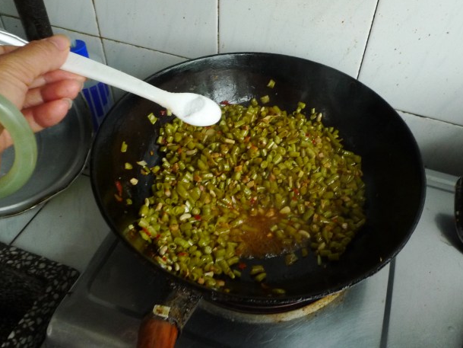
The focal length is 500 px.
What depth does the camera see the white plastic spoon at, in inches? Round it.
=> 17
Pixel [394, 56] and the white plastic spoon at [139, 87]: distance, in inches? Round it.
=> 9
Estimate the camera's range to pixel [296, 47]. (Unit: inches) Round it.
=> 19
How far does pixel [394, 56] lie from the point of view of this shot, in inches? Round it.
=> 18
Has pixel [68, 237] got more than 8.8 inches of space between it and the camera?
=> Yes
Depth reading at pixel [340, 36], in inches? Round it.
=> 19
